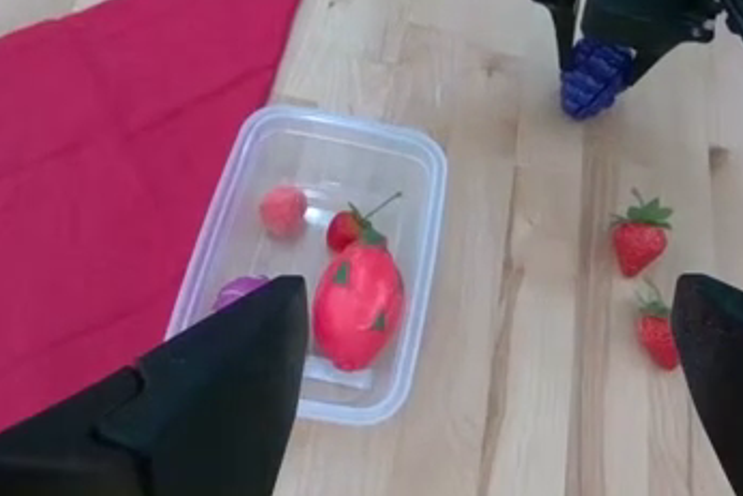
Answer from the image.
Q: Teleop check — nudging the hand 17 in forward, would it still be short of the tiny strawberry at (653, 323)? Write 1 for yes and 0 for no.
A: 0
Q: Tell me how to nudge the arm so it's aiming right at the tiny strawberry at (653, 323). Use inches. Reply in plain English.
A: Needs 5 in to the right and 6 in down to point at the tiny strawberry at (653, 323).
Q: Along the viewing direction, how far away is the red strawberry at (638, 228)? Use inches. Tell me briefly.
A: I'd estimate 17 in.
Q: Relative to the gripper, is the red strawberry at (638, 228) on the left? Write 1 for yes and 0 for no.
A: 0
